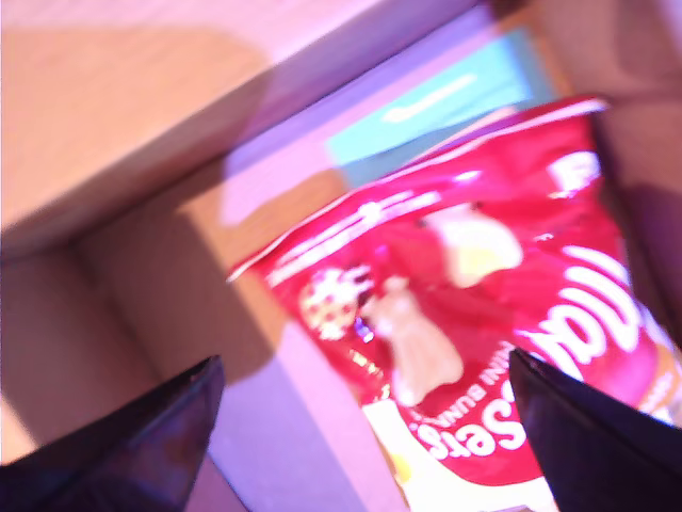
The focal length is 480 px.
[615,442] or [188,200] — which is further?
[188,200]

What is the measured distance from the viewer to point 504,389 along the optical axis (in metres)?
0.152

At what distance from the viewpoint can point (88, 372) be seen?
0.150 m

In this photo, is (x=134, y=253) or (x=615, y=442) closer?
(x=615, y=442)

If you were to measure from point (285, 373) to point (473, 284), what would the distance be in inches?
3.35

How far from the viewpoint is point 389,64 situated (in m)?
0.170

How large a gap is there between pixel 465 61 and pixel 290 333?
11.9cm

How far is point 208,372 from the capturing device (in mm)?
120

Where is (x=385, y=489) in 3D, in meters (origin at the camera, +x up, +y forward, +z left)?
(-0.095, 0.202, -0.015)

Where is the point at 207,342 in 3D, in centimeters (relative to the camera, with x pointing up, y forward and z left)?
(-3.2, 19.0, 5.5)

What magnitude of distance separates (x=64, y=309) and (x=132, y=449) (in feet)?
0.280

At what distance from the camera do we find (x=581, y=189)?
0.478 ft

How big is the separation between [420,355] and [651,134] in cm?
10.0

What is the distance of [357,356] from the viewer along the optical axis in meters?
0.155

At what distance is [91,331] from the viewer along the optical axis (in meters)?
0.163

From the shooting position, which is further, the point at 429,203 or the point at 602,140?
the point at 602,140

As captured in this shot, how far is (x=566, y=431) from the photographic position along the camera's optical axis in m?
0.103
